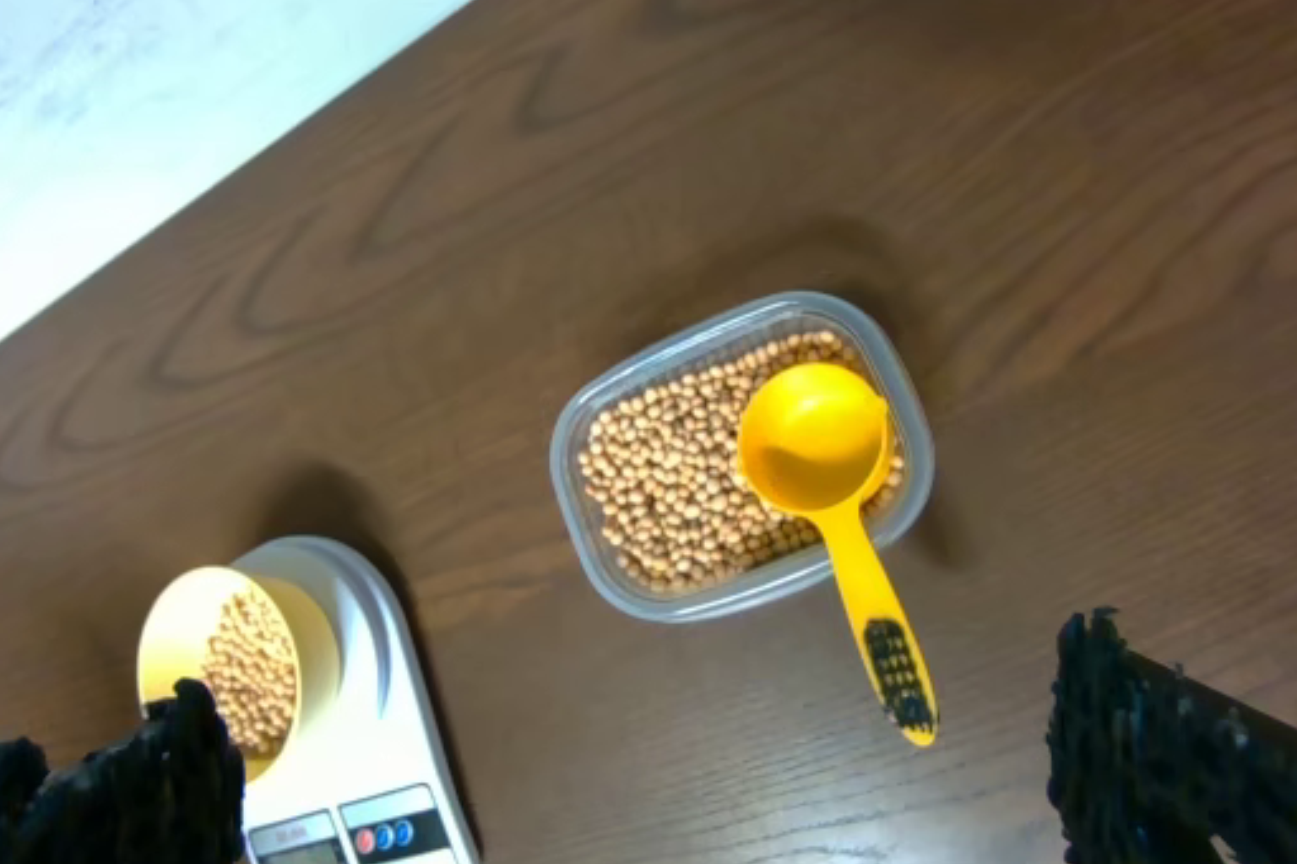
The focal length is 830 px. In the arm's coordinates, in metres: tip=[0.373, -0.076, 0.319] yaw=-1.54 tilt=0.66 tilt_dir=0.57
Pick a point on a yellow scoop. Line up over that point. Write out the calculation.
Yellow scoop: at (814, 424)
Where the gripper would land: (845, 607)
Gap right in the image: about -0.015 m
Gap up in the image: about 0.077 m
Image right, in the arm's axes = (cos(yaw), sin(yaw)) = (cos(-1.54), sin(-1.54)) = (0.031, -1.000)
Image up, in the arm's axes = (-sin(yaw), cos(yaw)) = (1.000, 0.031)
Move = gap right * image right + gap up * image up = -0.015 * (0.031, -1.000) + 0.077 * (1.000, 0.031) = (0.077, 0.017) m
New position = tip + move = (0.373, -0.076) + (0.077, 0.017) = (0.450, -0.059) m
Distance to move = sqrt(0.077^2 + 0.017^2) = 0.079 m
Lined up before the move (within 0.02 m)? 0.079 >= 0.02, so no
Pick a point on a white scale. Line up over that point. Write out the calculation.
White scale: at (353, 814)
Where the gripper would land: (845, 607)
Gap right in the image: about -0.286 m
Gap up in the image: about -0.133 m
Image right, in the arm's axes = (cos(yaw), sin(yaw)) = (cos(-1.54), sin(-1.54)) = (0.031, -1.000)
Image up, in the arm's axes = (-sin(yaw), cos(yaw)) = (1.000, 0.031)
Move = gap right * image right + gap up * image up = -0.286 * (0.031, -1.000) + (-0.133) * (1.000, 0.031) = (-0.142, 0.282) m
New position = tip + move = (0.373, -0.076) + (-0.142, 0.282) = (0.231, 0.206) m
Distance to move = sqrt((-0.142)^2 + 0.282^2) = 0.316 m
Lined up before the move (within 0.02 m)? 0.316 >= 0.02, so no
